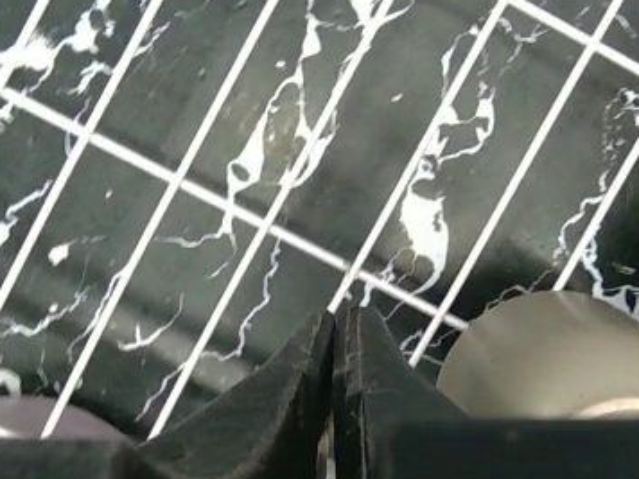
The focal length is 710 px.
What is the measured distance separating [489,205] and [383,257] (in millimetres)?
39

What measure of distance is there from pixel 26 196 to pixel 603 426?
0.23 m

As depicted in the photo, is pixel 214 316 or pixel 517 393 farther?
pixel 214 316

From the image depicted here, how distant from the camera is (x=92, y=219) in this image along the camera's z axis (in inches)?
9.40

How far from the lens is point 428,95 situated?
230mm

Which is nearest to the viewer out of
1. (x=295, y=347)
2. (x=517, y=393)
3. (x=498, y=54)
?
(x=295, y=347)

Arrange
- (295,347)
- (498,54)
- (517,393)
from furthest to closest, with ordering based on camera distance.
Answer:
(498,54)
(517,393)
(295,347)

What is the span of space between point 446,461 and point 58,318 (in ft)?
0.74

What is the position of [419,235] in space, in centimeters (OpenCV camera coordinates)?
(3.3, -0.1, 23.4)

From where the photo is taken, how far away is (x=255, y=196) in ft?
0.77

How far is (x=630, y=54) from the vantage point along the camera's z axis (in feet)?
0.74

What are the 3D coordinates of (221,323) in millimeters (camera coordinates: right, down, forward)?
(-32, 28, 240)

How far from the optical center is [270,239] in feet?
0.78

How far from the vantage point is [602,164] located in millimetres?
230

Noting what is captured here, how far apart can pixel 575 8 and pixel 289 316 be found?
0.14 metres

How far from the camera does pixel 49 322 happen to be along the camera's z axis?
24.3 centimetres

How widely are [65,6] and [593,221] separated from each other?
0.613 ft

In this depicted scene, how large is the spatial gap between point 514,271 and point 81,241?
14.4cm

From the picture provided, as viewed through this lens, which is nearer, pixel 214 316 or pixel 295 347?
pixel 295 347

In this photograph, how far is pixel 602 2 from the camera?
0.23 metres

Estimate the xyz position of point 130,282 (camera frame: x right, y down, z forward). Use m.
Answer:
(-0.063, 0.014, 0.240)

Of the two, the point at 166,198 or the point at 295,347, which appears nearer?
the point at 295,347

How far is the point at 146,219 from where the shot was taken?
0.782ft
